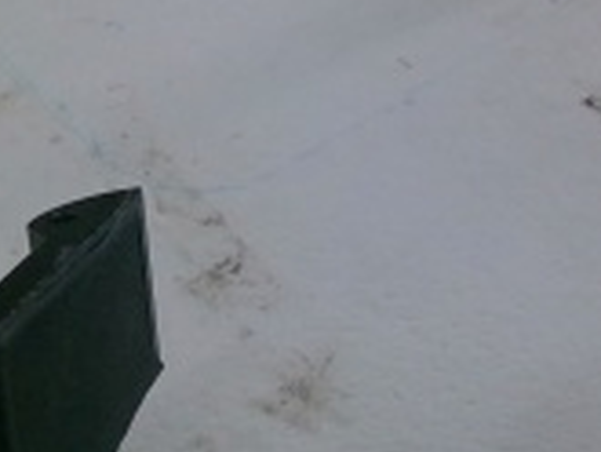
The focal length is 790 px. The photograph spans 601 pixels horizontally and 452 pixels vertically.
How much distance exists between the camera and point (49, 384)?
80mm

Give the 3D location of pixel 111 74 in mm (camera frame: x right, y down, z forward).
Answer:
(-58, -47, 251)

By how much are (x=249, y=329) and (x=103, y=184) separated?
65 millimetres

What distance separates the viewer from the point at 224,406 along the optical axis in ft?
0.539

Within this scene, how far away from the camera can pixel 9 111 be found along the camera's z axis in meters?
0.240

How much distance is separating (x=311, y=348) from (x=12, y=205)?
0.090 meters

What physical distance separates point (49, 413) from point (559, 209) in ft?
0.502

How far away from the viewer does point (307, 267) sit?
0.625 ft

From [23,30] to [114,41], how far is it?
0.032 meters

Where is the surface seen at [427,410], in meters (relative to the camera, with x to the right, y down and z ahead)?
(0.026, 0.038, 0.160)

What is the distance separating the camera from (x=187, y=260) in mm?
194

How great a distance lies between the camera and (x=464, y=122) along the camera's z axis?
228 millimetres

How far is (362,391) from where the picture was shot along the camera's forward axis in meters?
0.165

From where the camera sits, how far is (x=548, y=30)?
262mm

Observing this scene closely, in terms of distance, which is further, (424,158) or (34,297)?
(424,158)

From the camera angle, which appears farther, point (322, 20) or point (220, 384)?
point (322, 20)

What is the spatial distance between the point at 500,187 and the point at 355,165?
0.040 metres

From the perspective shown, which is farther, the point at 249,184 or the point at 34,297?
the point at 249,184

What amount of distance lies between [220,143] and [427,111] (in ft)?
0.201

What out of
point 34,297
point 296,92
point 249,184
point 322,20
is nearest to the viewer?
point 34,297

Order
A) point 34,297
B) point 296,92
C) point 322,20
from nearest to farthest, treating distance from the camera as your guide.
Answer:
point 34,297 < point 296,92 < point 322,20

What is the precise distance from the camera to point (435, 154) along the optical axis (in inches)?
8.57

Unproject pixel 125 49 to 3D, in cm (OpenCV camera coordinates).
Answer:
(-5.6, -5.7, 26.2)
